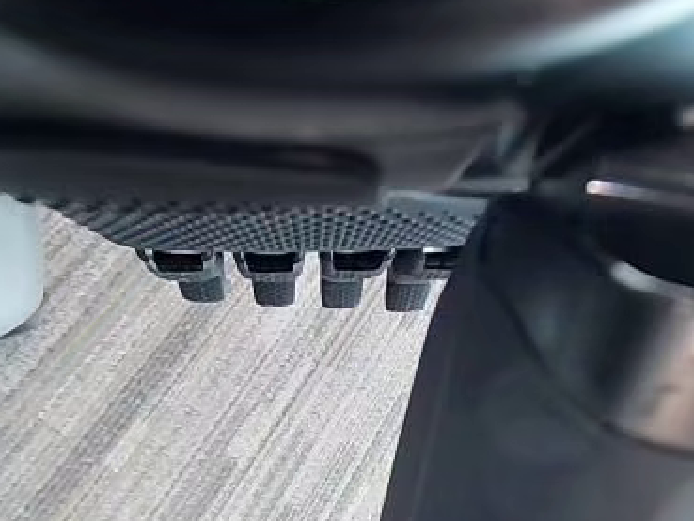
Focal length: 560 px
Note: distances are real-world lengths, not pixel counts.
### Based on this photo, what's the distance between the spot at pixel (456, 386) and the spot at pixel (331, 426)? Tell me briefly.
0.733m

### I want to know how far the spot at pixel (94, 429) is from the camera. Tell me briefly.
Roughly 0.574m from the viewpoint.

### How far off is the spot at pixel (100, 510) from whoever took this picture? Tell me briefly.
Approximately 0.562m.

